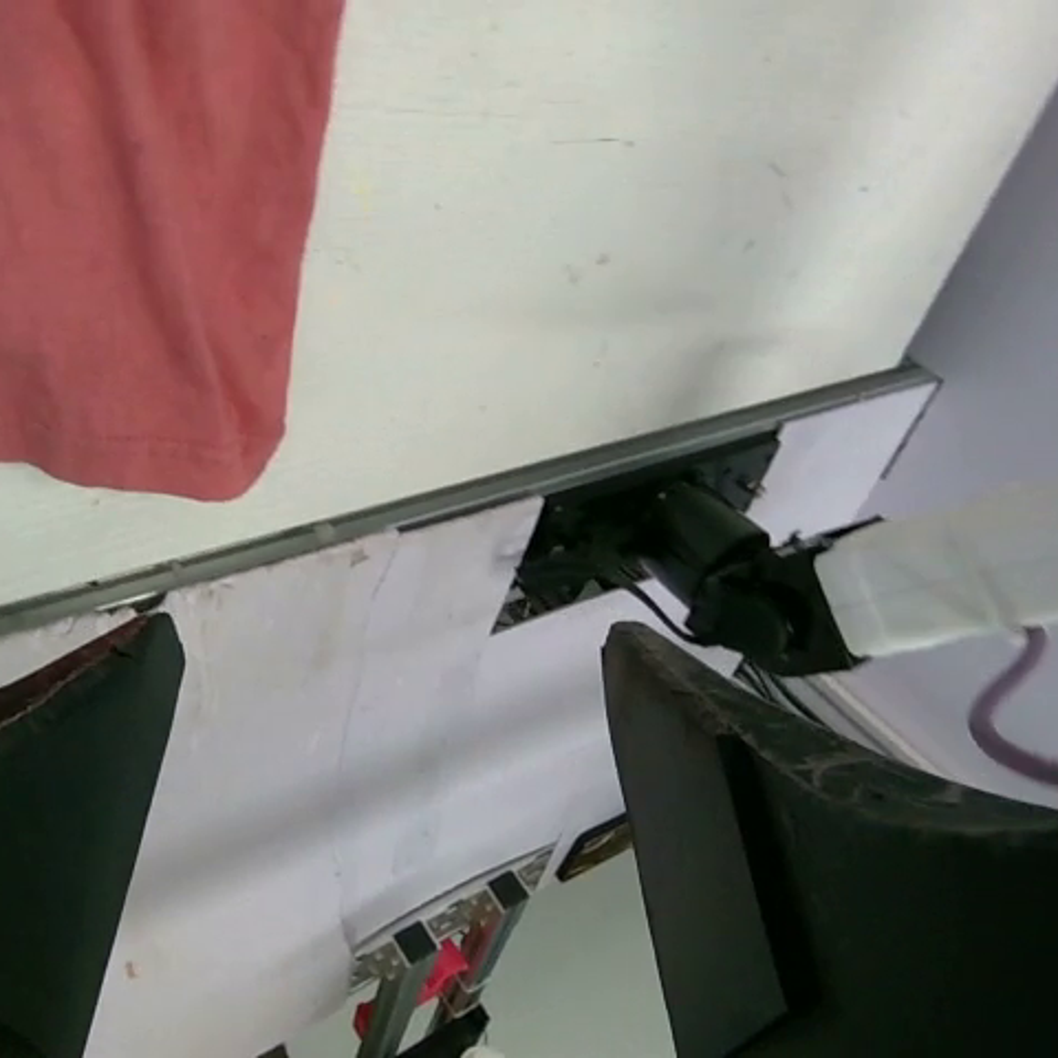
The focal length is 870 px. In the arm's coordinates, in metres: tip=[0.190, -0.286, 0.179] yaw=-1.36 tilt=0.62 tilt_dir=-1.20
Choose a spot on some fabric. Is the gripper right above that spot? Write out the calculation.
Fabric: at (20, 219)
Going straight down, the gripper lands at: (83, 274)
Error right in the image ≈ -0.011 m
Error up in the image ≈ 0.020 m
Image right, in the arm's axes = (cos(yaw), sin(yaw)) = (cos(-1.36), sin(-1.36)) = (0.209, -0.978)
Image up, in the arm's axes = (-sin(yaw), cos(yaw)) = (0.978, 0.209)
Move = error right × image right + error up × image up = -0.011 × (0.209, -0.978) + 0.020 × (0.978, 0.209) = (0.017, 0.015) m
New position = tip + move = (0.190, -0.286) + (0.017, 0.015) = (0.207, -0.271) m
Distance to move = √(0.017² + 0.015²) = 0.023 m
Lined up (within 0.02 m)? 0.023 ≥ 0.02, so no
